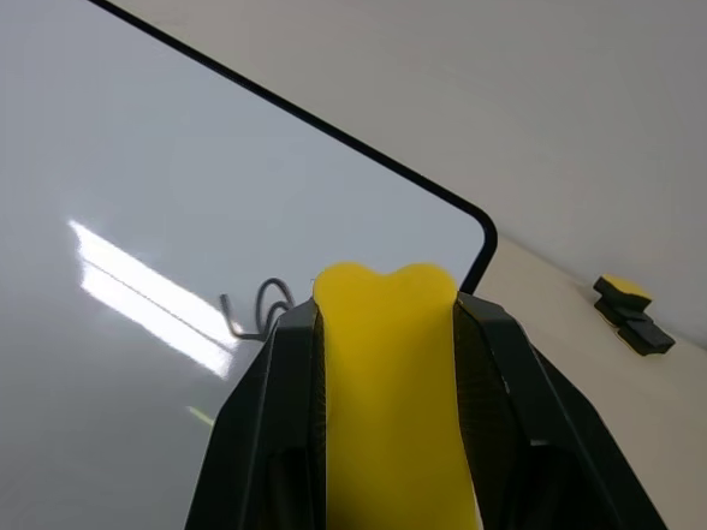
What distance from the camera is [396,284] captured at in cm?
9.9

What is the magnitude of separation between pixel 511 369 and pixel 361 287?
0.037 metres

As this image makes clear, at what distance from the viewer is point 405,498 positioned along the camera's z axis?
0.277ft

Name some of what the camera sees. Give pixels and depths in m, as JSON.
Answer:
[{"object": "looping drawing", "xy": [261, 314], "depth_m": 0.157}]

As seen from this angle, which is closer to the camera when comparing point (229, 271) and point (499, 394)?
point (499, 394)

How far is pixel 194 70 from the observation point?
0.187m

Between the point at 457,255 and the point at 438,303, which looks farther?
the point at 457,255

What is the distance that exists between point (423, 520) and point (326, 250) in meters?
0.100

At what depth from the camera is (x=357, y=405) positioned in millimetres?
90

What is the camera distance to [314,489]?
64 mm

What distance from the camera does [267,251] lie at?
165mm

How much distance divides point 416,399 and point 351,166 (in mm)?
110

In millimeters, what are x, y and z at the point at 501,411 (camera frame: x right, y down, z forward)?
(21, 21, 68)

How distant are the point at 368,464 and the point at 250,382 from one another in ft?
0.100

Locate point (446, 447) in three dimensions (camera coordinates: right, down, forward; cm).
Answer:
(1.7, 3.4, 8.8)

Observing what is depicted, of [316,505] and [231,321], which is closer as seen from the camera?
[316,505]

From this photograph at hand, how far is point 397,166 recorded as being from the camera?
7.18 inches

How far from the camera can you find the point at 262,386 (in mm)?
69
